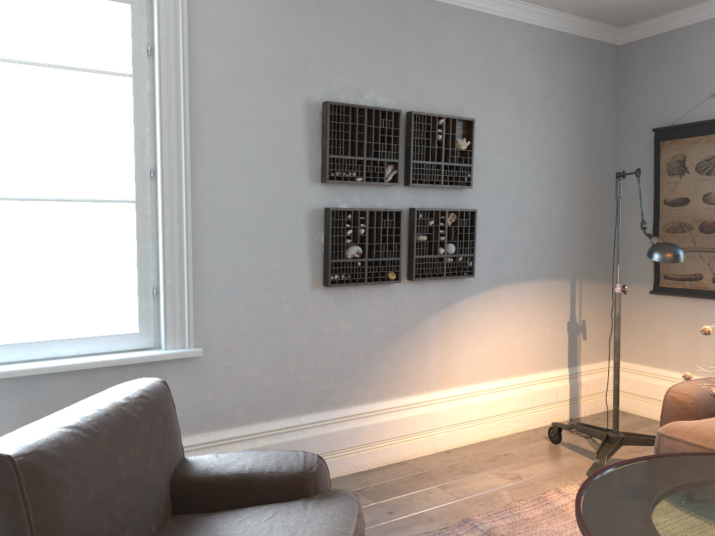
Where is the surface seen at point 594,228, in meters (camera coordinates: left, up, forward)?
(-1.69, 0.25, 4.42)

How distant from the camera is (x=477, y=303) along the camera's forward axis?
152 inches

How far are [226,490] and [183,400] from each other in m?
0.94

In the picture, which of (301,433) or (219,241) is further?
(301,433)

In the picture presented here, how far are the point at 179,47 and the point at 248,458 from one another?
1.84m

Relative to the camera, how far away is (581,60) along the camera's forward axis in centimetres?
427

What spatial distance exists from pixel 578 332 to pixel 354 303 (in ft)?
6.18

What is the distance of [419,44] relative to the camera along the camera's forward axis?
3542 mm

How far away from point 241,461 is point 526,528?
4.36 ft

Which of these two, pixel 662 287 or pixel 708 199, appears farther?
pixel 662 287

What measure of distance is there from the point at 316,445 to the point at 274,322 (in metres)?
0.69

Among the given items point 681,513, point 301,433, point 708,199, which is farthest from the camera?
point 708,199

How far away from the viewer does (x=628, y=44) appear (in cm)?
441

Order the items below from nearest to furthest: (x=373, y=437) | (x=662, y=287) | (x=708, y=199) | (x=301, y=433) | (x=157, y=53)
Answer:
(x=157, y=53) → (x=301, y=433) → (x=373, y=437) → (x=708, y=199) → (x=662, y=287)

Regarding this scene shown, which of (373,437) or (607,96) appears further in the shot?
(607,96)

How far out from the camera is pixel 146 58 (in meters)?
2.79

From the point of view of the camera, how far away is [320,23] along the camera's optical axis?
3.21 meters

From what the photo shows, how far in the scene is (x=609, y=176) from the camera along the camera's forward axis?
4485 mm

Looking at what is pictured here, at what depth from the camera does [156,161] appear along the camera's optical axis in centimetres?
283

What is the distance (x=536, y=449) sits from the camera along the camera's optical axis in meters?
3.73

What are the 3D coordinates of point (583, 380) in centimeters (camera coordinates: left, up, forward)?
(-160, -82, 438)

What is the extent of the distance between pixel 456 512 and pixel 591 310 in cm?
214

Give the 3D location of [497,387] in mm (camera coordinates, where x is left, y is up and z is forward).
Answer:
(-891, -788, 3941)
